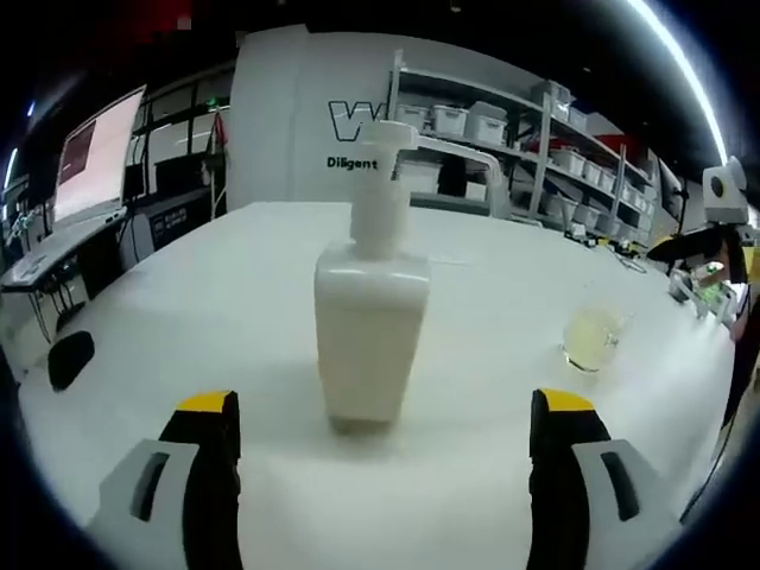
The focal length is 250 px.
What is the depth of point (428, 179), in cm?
215.6
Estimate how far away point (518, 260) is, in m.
0.553
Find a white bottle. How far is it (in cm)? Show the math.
Position in the image: (371, 285)
Endpoints: (315, 273), (429, 273)
Size in pixels = 429 − 315 = 114 px
True size ≈ 5.7 cm
Distance = focal length × true size ÷ size in pixels = 250 × 5.7 ÷ 114 = 12.5 cm
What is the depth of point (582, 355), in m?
0.214
